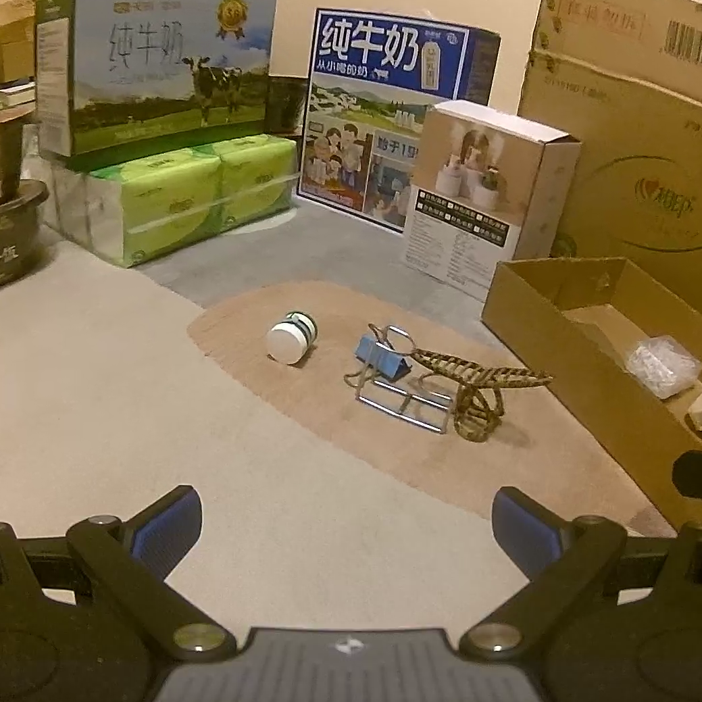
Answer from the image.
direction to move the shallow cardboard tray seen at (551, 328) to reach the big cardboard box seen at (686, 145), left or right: right
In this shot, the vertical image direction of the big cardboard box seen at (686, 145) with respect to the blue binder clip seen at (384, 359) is up.
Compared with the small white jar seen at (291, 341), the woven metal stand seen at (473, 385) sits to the right in the photo.
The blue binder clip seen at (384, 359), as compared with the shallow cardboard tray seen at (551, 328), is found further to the left in the image.
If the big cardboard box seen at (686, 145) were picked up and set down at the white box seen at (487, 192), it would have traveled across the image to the left.
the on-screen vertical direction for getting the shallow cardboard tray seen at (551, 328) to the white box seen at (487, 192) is up
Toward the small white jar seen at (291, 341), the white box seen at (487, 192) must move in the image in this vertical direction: down.
